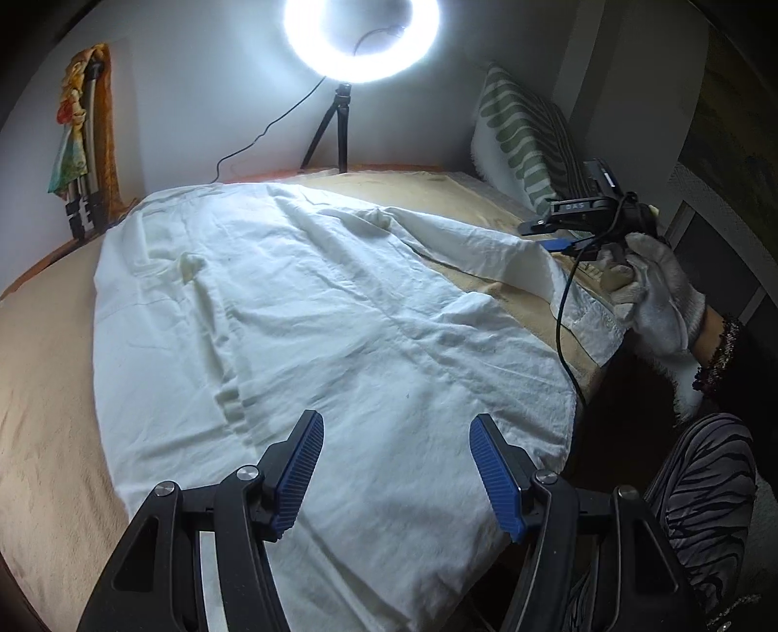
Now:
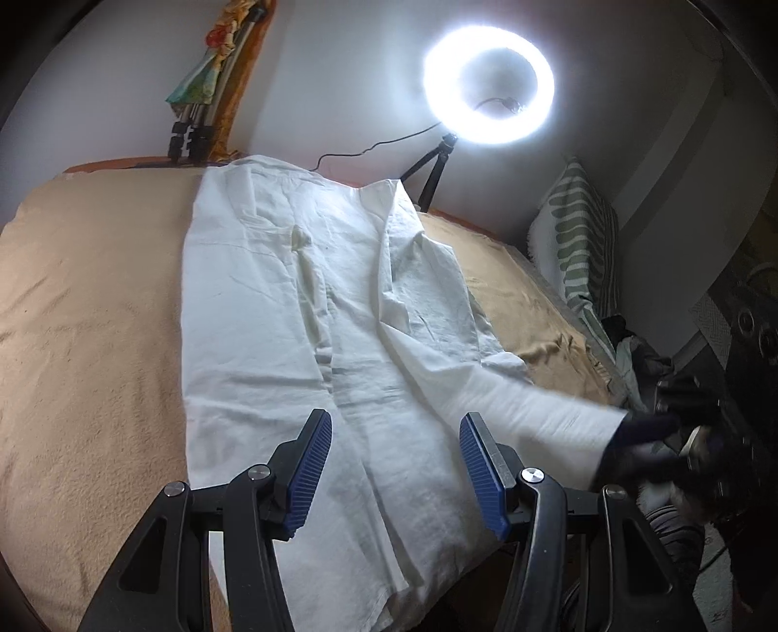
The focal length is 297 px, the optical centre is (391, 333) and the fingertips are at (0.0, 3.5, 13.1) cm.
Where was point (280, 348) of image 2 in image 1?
[179, 403]
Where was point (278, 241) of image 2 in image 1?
[168, 280]
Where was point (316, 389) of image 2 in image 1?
[223, 437]
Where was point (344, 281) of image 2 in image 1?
[248, 289]
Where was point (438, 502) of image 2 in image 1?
[399, 528]
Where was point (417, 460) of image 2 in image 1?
[360, 484]
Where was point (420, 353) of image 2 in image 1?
[350, 338]
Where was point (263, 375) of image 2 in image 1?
[167, 441]
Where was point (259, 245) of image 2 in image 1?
[152, 293]
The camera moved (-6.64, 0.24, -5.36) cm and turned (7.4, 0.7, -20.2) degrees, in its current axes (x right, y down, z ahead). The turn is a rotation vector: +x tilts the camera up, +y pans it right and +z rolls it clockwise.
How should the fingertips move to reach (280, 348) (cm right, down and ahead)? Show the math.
In image 1: (179, 403)
Lens distortion: too large to triangulate
Estimated depth ≈ 19.8 cm
Right of the camera ≈ -7.8 cm
Down from the camera ≈ 1.1 cm
From the fingertips = (right, down, depth) − fingertips = (-7.8, 1.1, 19.8) − (0.0, 3.5, 13.1) = (-7.8, -2.4, 6.7) cm
Would the fingertips close on that exact spot? no
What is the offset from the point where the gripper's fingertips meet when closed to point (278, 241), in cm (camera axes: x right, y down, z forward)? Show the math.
In image 1: (168, 280)
Lens distortion: too large to triangulate
Estimated depth ≈ 27.0 cm
Right of the camera ≈ -11.3 cm
Down from the camera ≈ -9.1 cm
From the fingertips = (right, down, depth) − fingertips = (-11.3, -9.1, 27.0) − (0.0, 3.5, 13.1) = (-11.3, -12.6, 13.9) cm
Would the fingertips close on that exact spot? no
